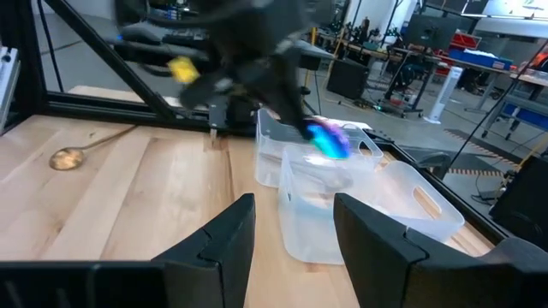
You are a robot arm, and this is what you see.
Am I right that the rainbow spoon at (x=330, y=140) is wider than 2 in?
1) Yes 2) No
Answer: 2
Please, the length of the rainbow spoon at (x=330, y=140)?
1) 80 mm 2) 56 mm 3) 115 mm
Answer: 2
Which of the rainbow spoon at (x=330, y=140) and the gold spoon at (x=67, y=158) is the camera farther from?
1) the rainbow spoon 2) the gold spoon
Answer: 2
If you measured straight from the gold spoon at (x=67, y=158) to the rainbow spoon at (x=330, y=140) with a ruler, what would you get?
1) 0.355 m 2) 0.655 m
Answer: 1
